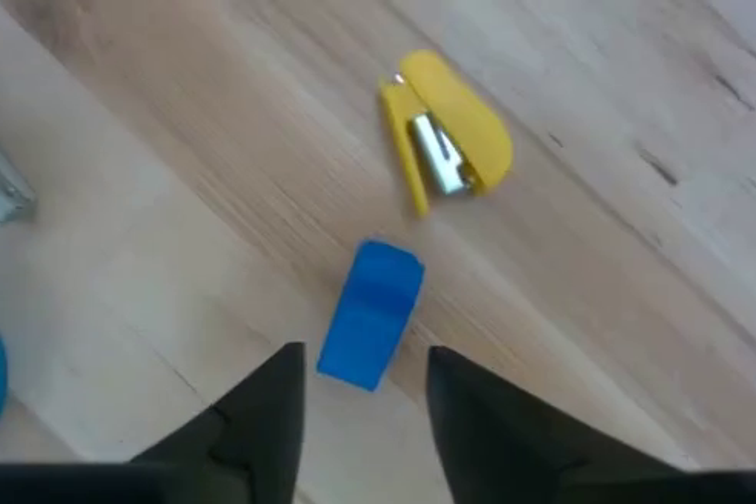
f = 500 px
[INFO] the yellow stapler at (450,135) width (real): 24 millimeters.
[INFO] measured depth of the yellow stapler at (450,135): 126 millimeters.
